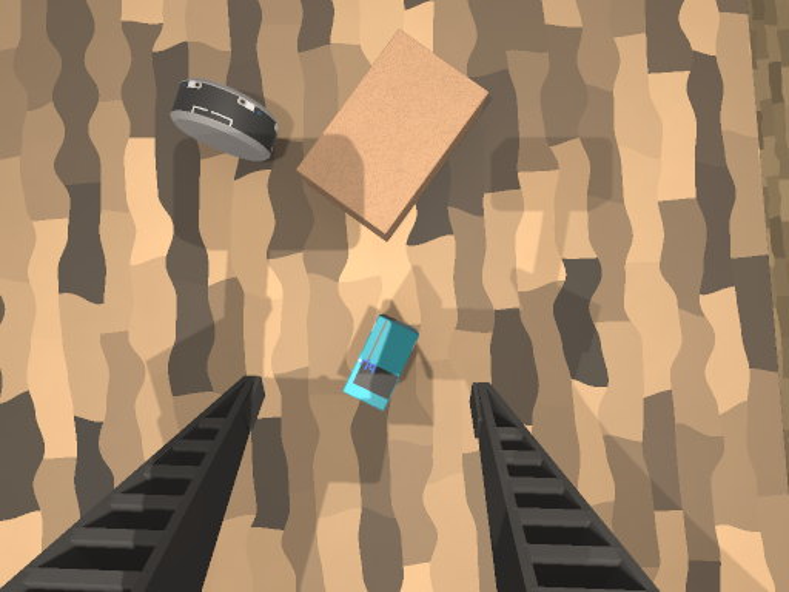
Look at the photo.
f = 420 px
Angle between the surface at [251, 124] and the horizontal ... 53°
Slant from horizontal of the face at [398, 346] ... 0°
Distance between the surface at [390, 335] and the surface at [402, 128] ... 18 cm
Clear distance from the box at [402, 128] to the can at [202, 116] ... 3 cm
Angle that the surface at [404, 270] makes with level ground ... 0°
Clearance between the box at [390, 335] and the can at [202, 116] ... 18 cm
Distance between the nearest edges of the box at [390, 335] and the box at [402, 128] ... 7 cm
